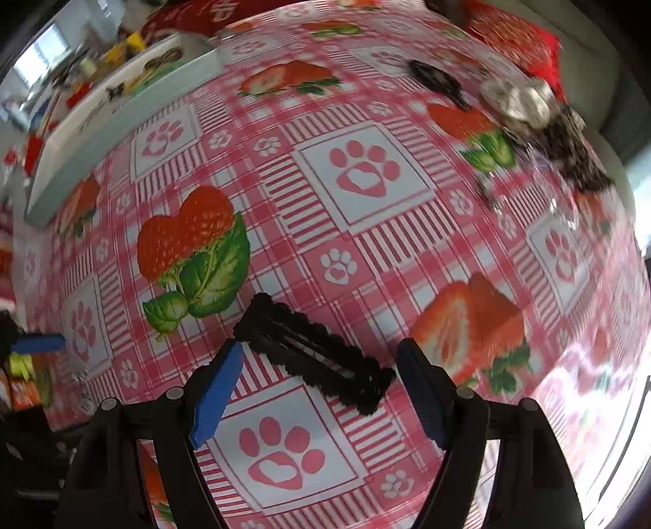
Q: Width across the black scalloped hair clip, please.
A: 2.8 cm
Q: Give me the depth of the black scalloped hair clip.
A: 11.7 cm
